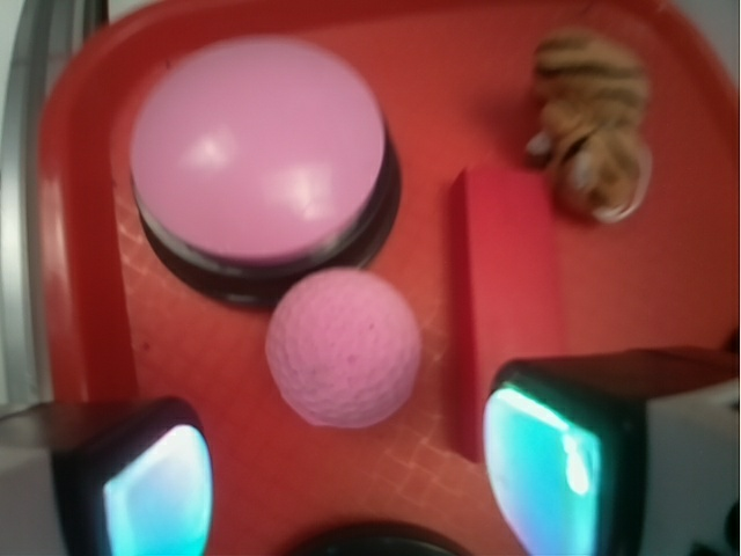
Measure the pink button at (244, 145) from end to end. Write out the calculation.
Actual span: about 6.6 cm
Endpoints: (135, 123), (378, 173)
Span in pixels = sqrt((378 - 135)^2 + (173 - 123)^2) = 248 px
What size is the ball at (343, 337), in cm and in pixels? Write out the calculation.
Actual span: about 3.8 cm
Endpoints: (343, 269), (343, 426)
Span in pixels = 426 - 269 = 157 px
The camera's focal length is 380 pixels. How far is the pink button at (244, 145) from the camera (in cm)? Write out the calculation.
Distance = focal length * actual span / span in pixels = 380 * 6.6 / 248 = 10.1 cm
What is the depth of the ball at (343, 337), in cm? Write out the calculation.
Distance = focal length * actual span / span in pixels = 380 * 3.8 / 157 = 9.2 cm
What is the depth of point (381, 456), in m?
0.113
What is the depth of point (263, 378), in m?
0.117
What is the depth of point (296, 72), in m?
0.104
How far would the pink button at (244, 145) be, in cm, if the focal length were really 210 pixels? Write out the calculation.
Distance = focal length * actual span / span in pixels = 210 * 6.6 / 248 = 5.6 cm
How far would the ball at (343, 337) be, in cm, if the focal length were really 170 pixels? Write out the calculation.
Distance = focal length * actual span / span in pixels = 170 * 3.8 / 157 = 4.1 cm
